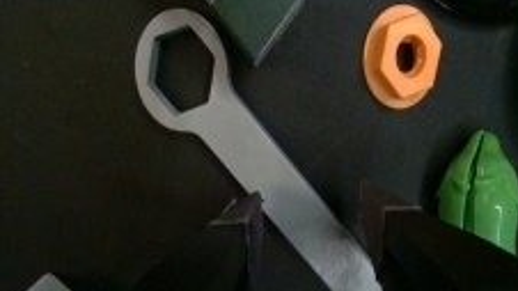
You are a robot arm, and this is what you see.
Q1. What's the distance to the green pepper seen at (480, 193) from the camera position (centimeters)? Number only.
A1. 15.5

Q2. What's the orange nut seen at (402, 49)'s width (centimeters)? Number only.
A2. 3.1

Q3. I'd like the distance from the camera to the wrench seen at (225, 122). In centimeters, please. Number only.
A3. 15.8

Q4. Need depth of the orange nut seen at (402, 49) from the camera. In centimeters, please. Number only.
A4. 16.7

